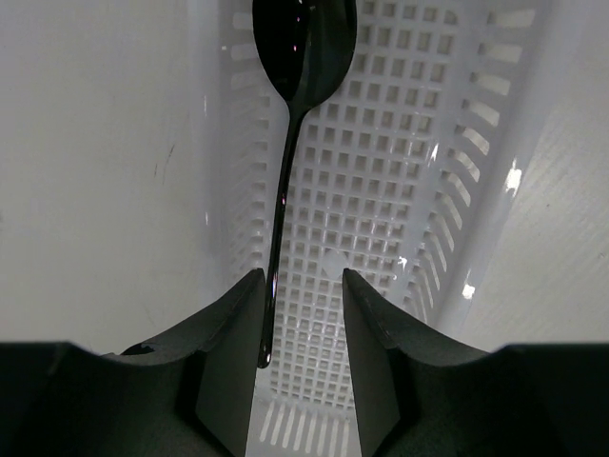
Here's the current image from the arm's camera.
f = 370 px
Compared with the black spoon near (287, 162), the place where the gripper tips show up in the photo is lower.
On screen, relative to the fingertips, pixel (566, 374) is lower.
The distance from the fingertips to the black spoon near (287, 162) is 0.051 m.
